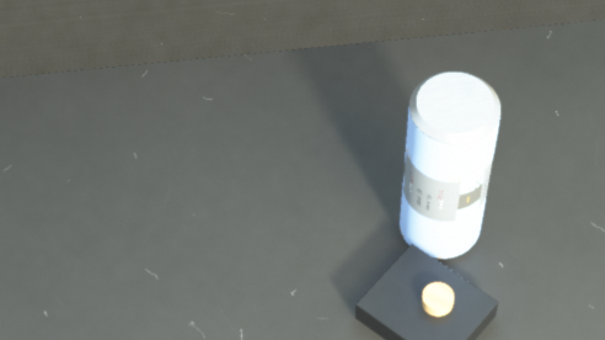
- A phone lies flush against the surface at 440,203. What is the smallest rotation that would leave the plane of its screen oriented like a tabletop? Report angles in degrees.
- 90°
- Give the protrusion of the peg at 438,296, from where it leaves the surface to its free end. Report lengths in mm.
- 8 mm
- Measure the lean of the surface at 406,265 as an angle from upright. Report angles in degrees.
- 90°
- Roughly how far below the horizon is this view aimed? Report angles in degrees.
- 55°
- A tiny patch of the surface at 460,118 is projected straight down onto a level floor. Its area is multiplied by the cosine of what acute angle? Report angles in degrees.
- 0°
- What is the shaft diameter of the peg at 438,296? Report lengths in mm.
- 19 mm
